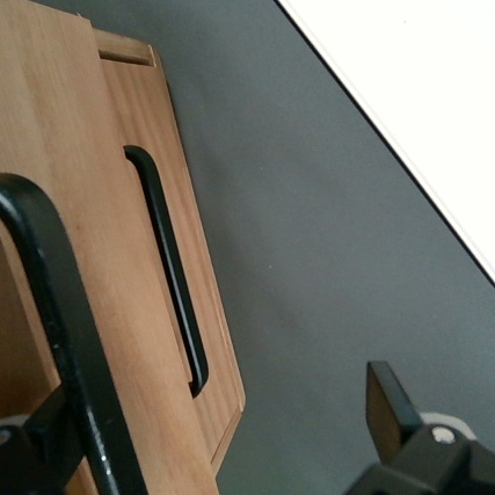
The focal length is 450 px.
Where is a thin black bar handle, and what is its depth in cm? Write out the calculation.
Pixel: (148, 173)
Endpoints: (137, 147), (203, 386)
Size in pixels = √((203 − 137)² + (386 − 147)²) = 248 px
True size ≈ 15.8 cm
Depth = focal length × true size ÷ size in pixels = 450 × 15.8 ÷ 248 = 28.7 cm
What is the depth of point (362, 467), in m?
0.432
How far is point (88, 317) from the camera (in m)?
0.124
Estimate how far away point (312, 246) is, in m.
0.387
